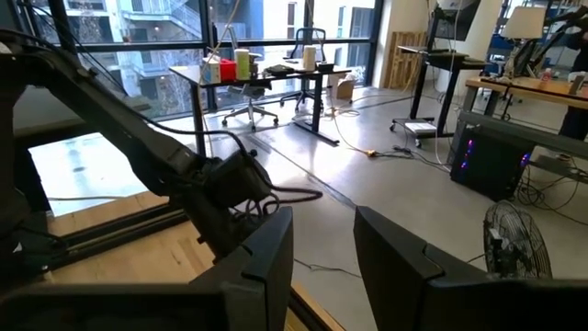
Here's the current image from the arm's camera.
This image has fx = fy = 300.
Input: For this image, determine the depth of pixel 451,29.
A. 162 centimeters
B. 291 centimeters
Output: B.
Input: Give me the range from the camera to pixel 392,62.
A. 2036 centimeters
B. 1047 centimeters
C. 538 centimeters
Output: C.
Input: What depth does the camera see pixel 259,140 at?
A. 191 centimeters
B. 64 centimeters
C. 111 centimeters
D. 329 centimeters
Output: D.
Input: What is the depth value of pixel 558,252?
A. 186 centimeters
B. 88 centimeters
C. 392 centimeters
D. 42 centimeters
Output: A.
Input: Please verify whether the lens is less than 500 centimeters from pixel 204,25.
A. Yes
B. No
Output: A.
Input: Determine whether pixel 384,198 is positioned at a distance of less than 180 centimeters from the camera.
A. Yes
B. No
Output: B.
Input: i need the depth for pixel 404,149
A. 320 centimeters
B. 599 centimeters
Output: A.
